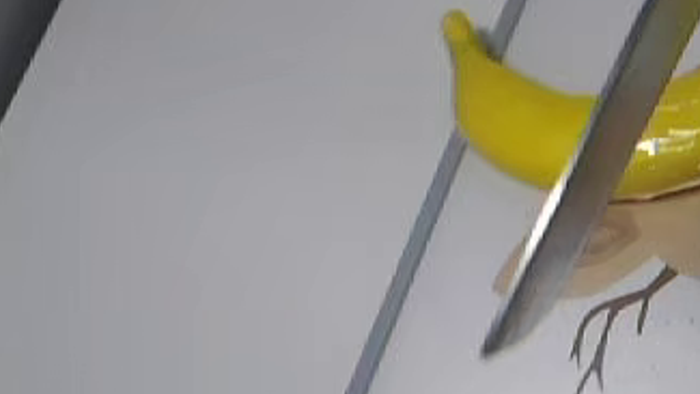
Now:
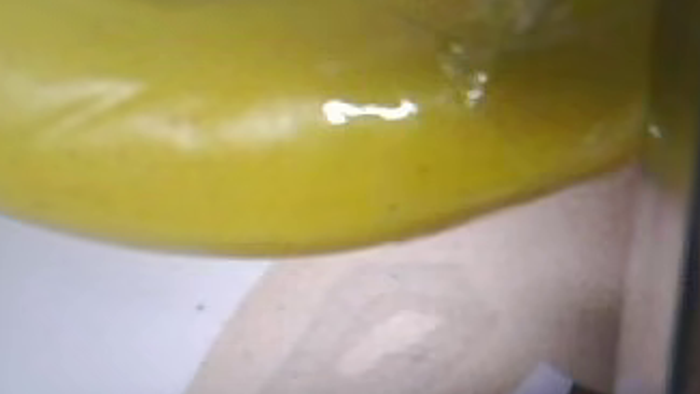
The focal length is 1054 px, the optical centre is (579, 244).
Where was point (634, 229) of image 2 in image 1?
out of view
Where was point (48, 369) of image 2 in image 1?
[469, 231]
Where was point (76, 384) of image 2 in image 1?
[478, 238]
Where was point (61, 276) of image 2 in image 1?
[482, 198]
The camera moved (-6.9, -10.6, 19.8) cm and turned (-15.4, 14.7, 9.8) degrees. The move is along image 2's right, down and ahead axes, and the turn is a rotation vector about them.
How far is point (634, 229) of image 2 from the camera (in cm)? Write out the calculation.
Same point in image 1: out of view, so can't triangulate
Depth: about 14.8 cm
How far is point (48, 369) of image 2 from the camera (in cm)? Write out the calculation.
Same point in image 1: (469, 231)
Lens distortion: small
With the camera's turn undone = (469, 231) rotated by (15.4, -14.7, -9.8) degrees = (144, -25)
Parallax in y = -25 - 369 = -394 px
Pixels from centre = -25 - 244 = -269 px
Depth = (focal length * move down - pixels from centre * move ahead) / parallax = (1054 * (-10.6) - (-269) * 19.8) / (-394) = (-11172.4 - (-5326.2)) / (-394) = -5846.2 / (-394) = 14.8 cm
